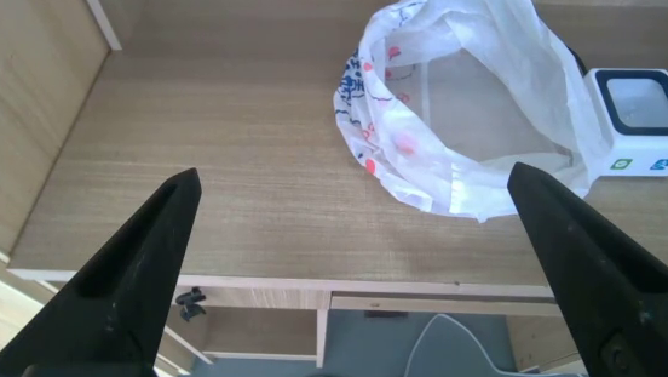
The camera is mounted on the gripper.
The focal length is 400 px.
Estimate depth: the point at (x=458, y=159).
Options: 175 mm | 363 mm
363 mm
Is the point at (x=133, y=194) more in the foreground than the point at (x=183, y=353)?
Options: No | Yes
Yes
What is the distance between the camera and the point at (x=0, y=298)?
Options: 278 mm | 891 mm | 410 mm | 604 mm
410 mm
Estimate how far from the lens the point at (x=322, y=263) is.
Options: 385 mm | 198 mm
385 mm
i need the depth for the point at (x=649, y=123)
Options: 438 mm | 201 mm | 136 mm | 297 mm
438 mm
